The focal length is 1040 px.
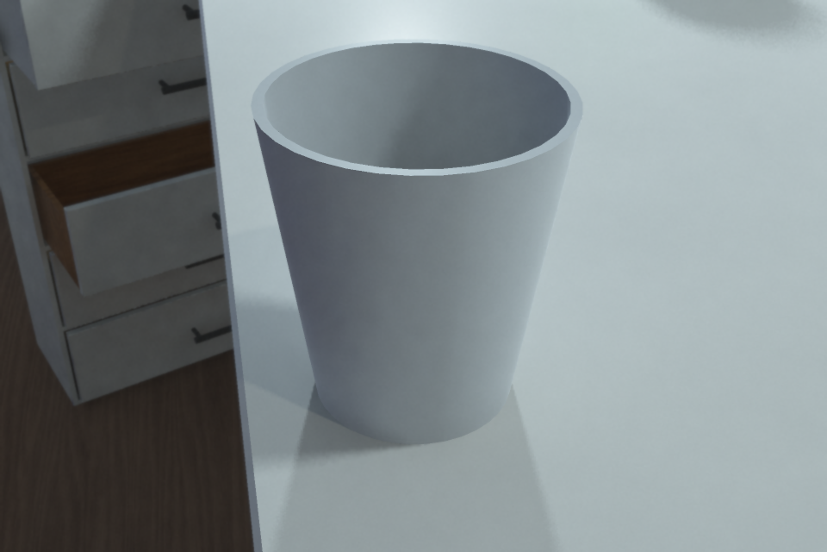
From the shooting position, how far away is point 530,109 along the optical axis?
286mm

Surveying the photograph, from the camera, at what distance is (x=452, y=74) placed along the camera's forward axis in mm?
298

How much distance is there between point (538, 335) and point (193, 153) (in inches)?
52.43

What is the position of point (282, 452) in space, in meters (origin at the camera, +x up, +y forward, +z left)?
(-0.048, 0.285, 0.036)

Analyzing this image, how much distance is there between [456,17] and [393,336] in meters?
0.355

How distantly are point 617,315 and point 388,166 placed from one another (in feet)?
0.304

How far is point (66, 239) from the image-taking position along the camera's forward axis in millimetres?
1364

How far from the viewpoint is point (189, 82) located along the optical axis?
1439 millimetres

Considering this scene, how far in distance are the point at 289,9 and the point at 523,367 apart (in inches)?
13.37

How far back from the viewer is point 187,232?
141.7 centimetres

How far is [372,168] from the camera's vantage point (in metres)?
0.231

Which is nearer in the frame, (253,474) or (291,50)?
(253,474)

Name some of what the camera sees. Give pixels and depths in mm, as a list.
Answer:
- cup [415, 241]: 241 mm

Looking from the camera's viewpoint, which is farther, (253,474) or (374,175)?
(253,474)

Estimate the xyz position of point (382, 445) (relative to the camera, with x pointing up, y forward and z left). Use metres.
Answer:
(-0.047, 0.288, 0.009)

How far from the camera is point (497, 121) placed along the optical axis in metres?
0.296

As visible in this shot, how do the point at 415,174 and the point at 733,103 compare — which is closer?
the point at 415,174

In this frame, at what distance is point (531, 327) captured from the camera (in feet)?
1.099
